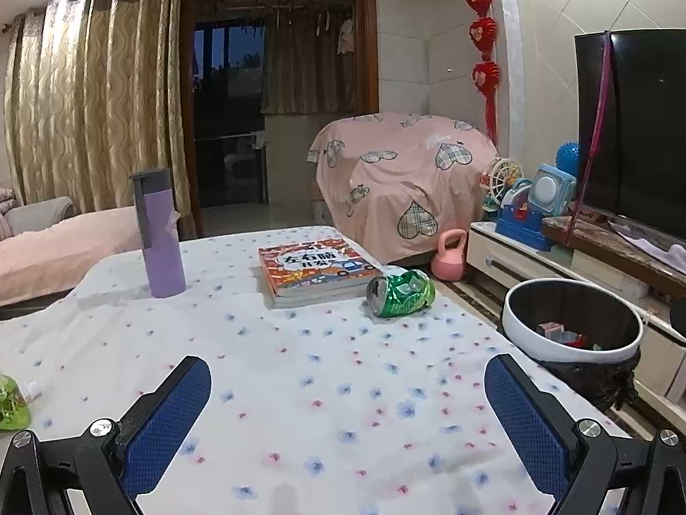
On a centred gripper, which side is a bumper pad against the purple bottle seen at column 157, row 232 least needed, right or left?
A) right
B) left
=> A
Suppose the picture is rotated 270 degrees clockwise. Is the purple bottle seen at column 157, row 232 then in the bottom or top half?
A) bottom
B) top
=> A
